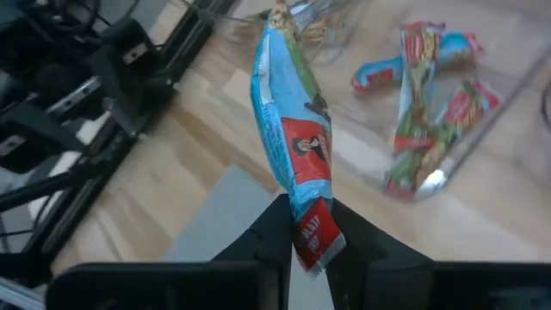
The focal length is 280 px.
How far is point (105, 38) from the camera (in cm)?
27.9
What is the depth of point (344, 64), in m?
0.366
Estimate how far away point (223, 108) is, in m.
0.440
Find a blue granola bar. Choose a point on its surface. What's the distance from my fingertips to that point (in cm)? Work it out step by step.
Where the fingertips would meet: pixel (303, 203), depth ≈ 10.9 cm
Blue granola bar: pixel (287, 130), depth ≈ 9.1 cm
Ahead = object depth − fingertip depth = 9.1 − 10.9 = -1.8 cm
Right of the fingertips ≈ -0.7 cm
Down from the fingertips ≈ -2.7 cm
Total distance = √(ahead² + right² + down²) = √((-1.8)² + (-0.7)² + (-2.7)²) = 3.3 cm
